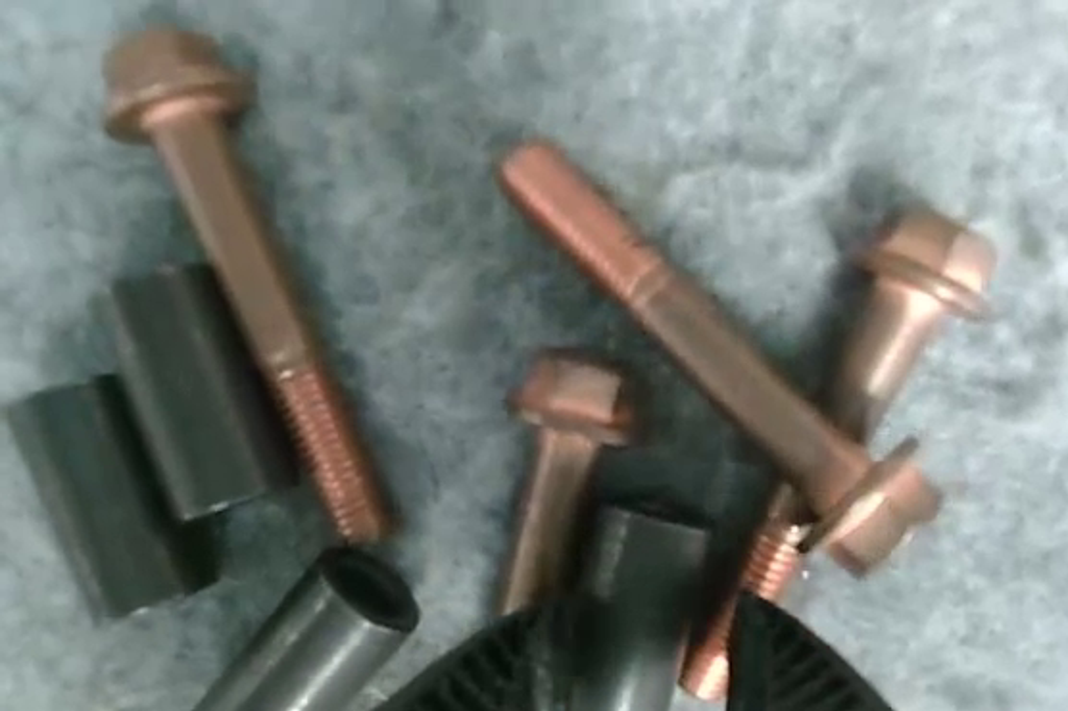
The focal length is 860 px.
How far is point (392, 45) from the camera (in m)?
0.126
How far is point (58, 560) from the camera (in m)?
0.139
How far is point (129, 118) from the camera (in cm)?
11.7
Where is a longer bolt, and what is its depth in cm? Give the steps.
Location: (869, 504)
Opposite edges: (561, 152), (903, 534)
Span in the image = sqrt((903 - 561)^2 + (534 - 152)^2) = 513 px
Actual span: about 7.0 cm
Depth = focal length * actual span / span in the image = 860 * 7.0 / 513 = 11.7 cm
